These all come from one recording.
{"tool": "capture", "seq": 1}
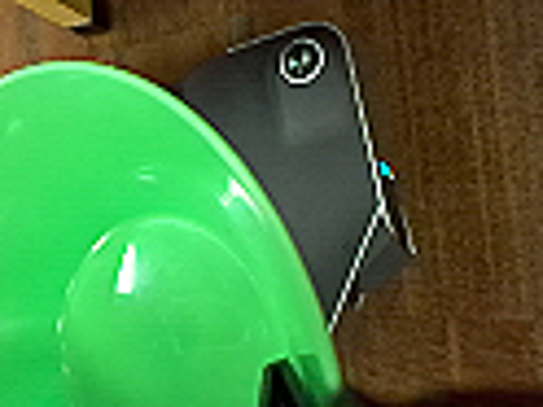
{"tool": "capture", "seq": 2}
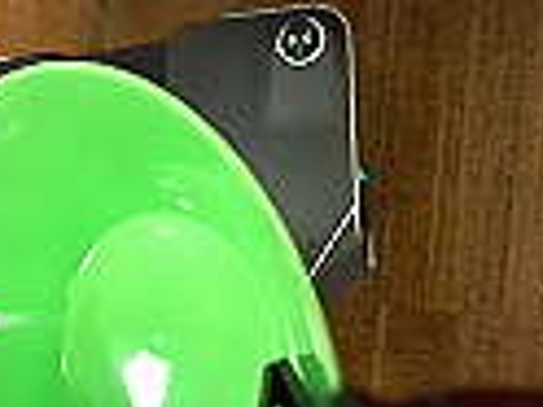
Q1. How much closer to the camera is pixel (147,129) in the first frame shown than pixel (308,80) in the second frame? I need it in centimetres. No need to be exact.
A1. 29 cm.

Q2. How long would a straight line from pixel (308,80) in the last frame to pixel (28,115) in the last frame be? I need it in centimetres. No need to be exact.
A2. 33 cm.

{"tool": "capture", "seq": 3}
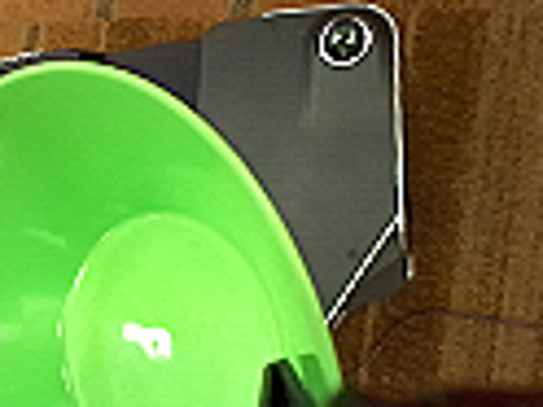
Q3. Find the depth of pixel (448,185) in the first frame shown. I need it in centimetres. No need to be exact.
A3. 70 cm.

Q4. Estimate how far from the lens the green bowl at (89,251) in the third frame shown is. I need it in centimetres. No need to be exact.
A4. 18 cm.

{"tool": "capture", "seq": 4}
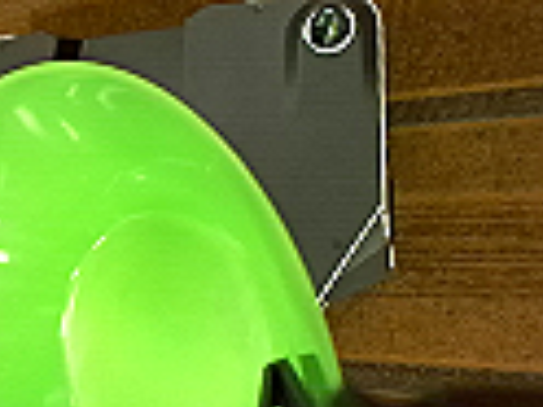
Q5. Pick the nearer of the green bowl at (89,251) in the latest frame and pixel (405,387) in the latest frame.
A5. The green bowl at (89,251) in the latest frame.

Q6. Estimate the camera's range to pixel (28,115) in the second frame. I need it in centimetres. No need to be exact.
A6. 16 cm.

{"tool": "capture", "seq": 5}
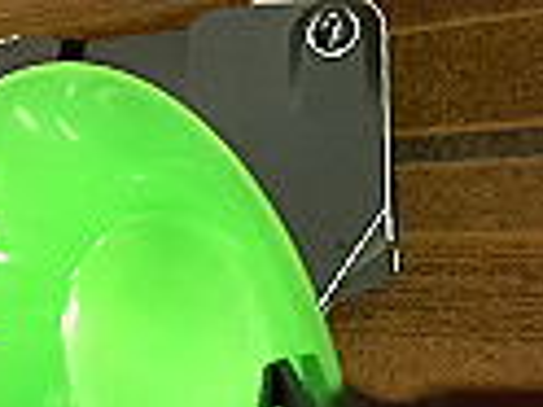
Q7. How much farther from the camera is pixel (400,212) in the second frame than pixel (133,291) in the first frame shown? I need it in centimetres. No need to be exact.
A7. 52 cm.

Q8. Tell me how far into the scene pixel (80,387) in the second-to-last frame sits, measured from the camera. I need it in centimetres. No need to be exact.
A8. 17 cm.

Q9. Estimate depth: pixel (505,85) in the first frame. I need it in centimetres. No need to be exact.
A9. 67 cm.

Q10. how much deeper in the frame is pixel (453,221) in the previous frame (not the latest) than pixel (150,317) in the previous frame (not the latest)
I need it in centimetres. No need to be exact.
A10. 49 cm.

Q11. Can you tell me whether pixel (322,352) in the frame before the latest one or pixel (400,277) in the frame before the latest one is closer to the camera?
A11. Pixel (322,352) in the frame before the latest one.

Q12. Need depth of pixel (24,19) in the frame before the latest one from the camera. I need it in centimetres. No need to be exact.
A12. 84 cm.

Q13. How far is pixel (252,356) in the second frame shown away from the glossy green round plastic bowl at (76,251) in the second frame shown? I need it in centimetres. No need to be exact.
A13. 10 cm.

